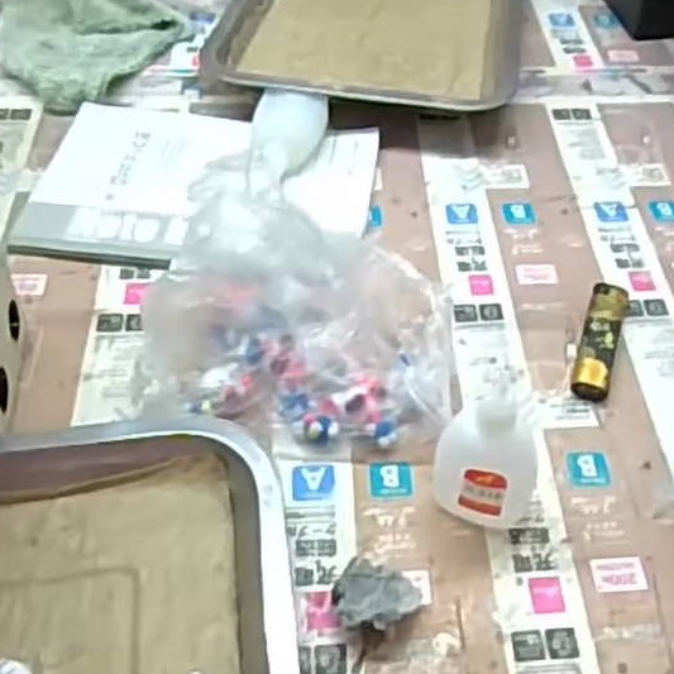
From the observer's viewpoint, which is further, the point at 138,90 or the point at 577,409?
the point at 138,90

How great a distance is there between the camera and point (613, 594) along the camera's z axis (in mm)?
392

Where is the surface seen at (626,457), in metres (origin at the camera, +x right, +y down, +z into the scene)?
(0.141, 0.059, 0.440)

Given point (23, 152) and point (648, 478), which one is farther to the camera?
point (23, 152)

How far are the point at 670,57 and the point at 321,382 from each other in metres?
0.424

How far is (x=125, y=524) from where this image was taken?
412 millimetres

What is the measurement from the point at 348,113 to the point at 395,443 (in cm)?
25.6

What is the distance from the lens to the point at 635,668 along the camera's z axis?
0.371m

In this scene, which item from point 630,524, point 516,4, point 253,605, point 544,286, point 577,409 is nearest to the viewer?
point 253,605

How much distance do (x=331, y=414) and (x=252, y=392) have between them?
39 millimetres

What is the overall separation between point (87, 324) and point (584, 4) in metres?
0.481

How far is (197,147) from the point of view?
590mm

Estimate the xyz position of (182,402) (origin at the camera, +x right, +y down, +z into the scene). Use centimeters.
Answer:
(-7.1, 3.0, 43.7)

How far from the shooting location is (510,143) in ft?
1.981

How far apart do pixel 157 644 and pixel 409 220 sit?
283 mm

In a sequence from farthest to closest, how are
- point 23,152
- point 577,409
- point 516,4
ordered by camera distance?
1. point 516,4
2. point 23,152
3. point 577,409

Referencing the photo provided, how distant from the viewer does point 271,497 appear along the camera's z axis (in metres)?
0.400

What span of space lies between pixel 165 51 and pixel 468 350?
340 millimetres

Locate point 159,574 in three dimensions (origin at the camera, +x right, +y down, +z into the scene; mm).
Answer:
(-73, 98, 396)

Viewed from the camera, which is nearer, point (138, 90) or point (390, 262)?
point (390, 262)

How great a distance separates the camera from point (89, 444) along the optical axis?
0.429m

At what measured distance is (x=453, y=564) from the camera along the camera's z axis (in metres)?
0.403

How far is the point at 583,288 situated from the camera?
0.513m
